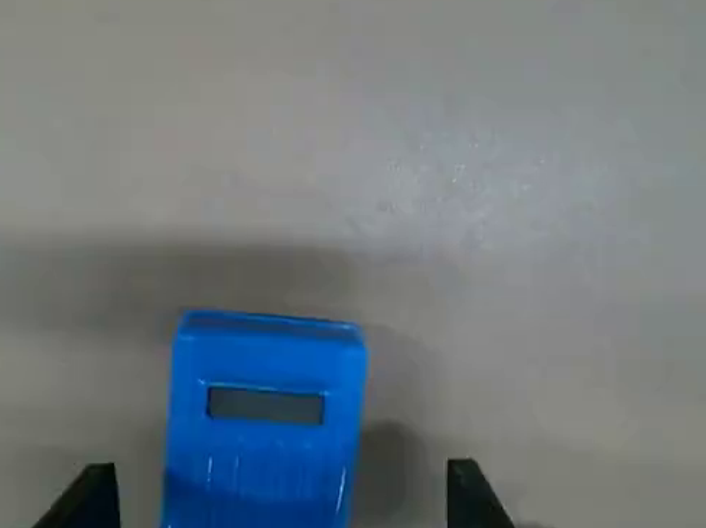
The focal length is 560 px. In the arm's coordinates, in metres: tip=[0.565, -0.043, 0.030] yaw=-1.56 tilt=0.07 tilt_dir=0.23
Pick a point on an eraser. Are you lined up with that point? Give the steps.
Eraser: pixel (262, 463)
Going straight down, the gripper lands at: (287, 465)
Error right in the picture ~ -0.006 m
Error up in the picture ~ 0.004 m
Picture right, in the arm's axes = (cos(yaw), sin(yaw)) = (cos(-1.56), sin(-1.56)) = (0.011, -1.000)
Picture up, in the arm's axes = (-sin(yaw), cos(yaw)) = (1.000, 0.011)
Move = error right * picture right + error up * picture up = -0.006 * (0.011, -1.000) + 0.004 * (1.000, 0.011) = (0.004, 0.006) m
Target = tip + move = (0.565, -0.043) + (0.004, 0.006) = (0.569, -0.037) m
Length of the move = sqrt(0.004**2 + 0.006**2) = 0.007 m
Lined up (within 0.02 m)? 0.007 < 0.02, so yes
